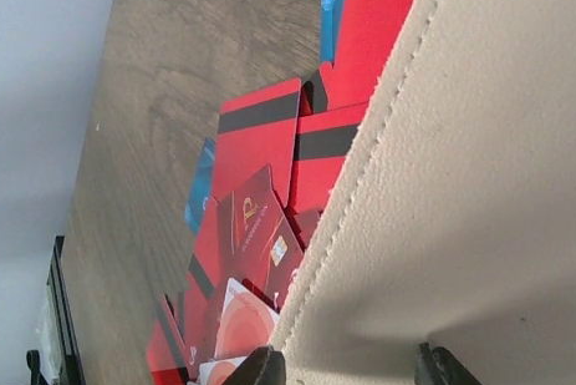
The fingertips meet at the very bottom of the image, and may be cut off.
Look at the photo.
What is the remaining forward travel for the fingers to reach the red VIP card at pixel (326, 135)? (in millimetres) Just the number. 105
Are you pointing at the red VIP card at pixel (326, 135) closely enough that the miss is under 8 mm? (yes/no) No.
